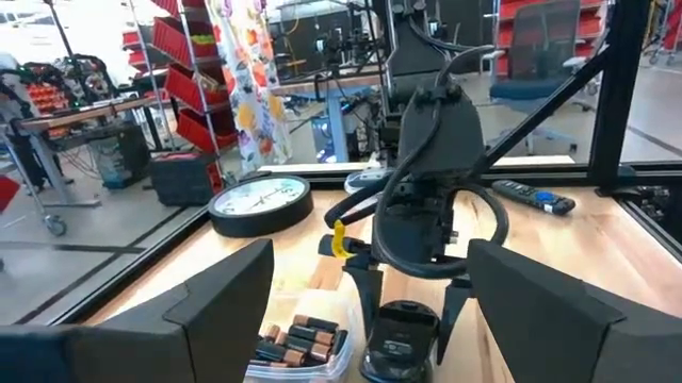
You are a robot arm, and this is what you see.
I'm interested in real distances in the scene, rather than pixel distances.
The Euclidean distance from point x=493, y=259 to point x=35, y=144 measures 4.12 m.
Relative to the camera, point x=266, y=77 sits at a depth of 3.14 m.
Checking point x=119, y=129 against point x=493, y=259, the farther from the camera turns out to be point x=119, y=129.
Of the pair point x=37, y=19 and point x=664, y=175, the one farther out is point x=37, y=19.
In this image, the depth of point x=35, y=144 is roughly 3.08 m.
